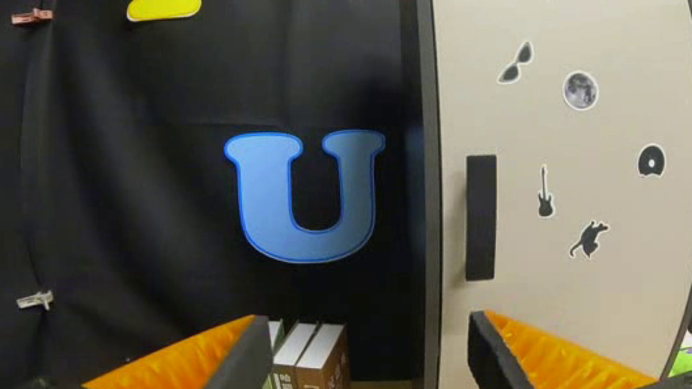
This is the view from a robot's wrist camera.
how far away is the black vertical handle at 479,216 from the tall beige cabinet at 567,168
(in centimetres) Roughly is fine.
12 cm.
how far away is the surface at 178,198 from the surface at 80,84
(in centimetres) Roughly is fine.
36 cm.
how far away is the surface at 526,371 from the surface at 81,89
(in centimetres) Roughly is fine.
94 cm.
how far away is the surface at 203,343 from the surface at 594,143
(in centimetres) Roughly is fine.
44 cm.
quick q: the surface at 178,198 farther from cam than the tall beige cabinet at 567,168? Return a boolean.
True
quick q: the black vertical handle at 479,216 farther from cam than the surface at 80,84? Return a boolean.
False
